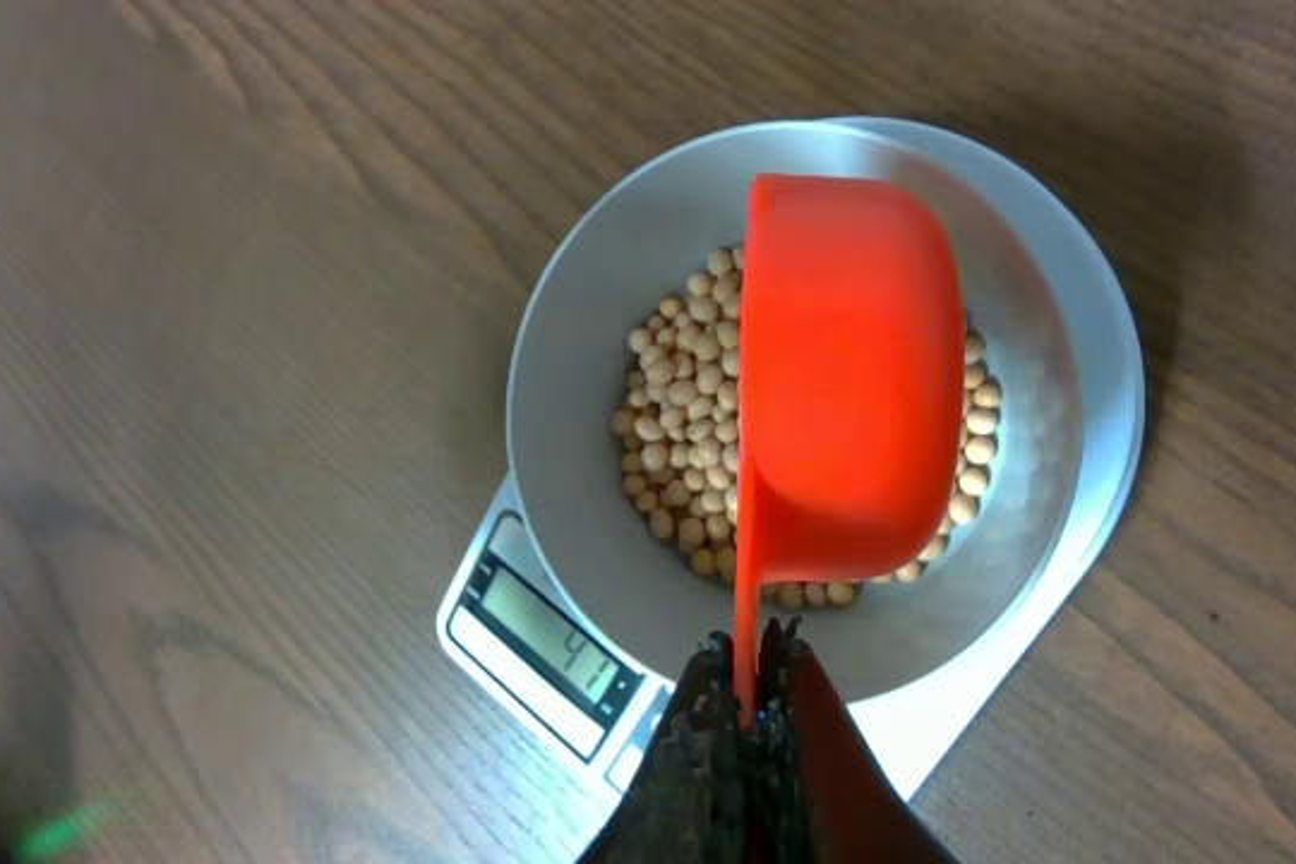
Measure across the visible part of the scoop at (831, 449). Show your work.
Real size: about 2.6 cm
Opposite edges: (743, 447), (954, 454)
Size in the image = sqrt((954 - 743)^2 + (454 - 447)^2) = 211 px
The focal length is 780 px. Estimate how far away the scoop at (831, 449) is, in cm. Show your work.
Distance from the camera = focal length * real size / size in the image = 780 * 2.6 / 211 = 9.6 cm
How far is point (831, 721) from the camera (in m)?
0.07
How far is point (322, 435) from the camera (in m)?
0.30
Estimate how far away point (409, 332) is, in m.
0.28
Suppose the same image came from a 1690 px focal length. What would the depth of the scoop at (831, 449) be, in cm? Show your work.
Distance from the camera = focal length * real size / size in the image = 1690 * 2.6 / 211 = 20.8 cm
